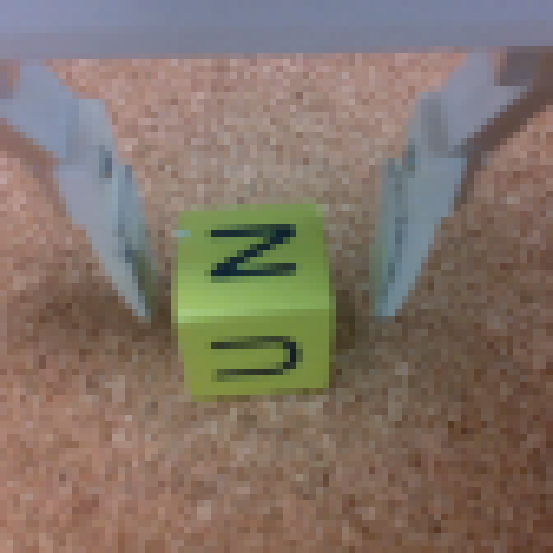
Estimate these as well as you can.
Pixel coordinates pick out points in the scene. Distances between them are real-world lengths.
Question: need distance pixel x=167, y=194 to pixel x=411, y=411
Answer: 0.105m

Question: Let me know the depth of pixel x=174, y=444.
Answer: 0.167m

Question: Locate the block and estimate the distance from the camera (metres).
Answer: x=253, y=306, 0.152m

